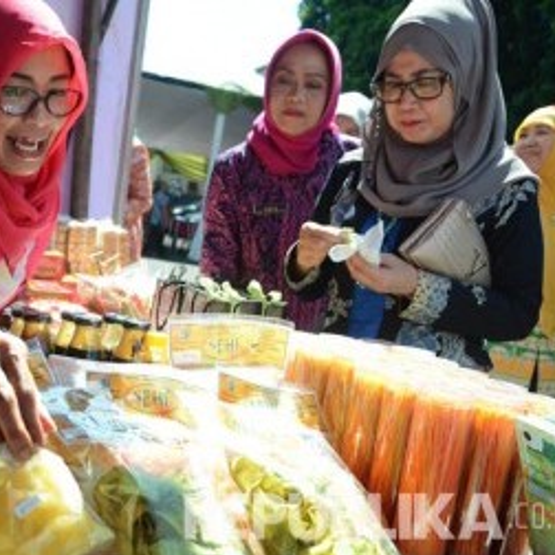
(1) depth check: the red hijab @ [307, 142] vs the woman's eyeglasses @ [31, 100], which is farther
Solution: The red hijab
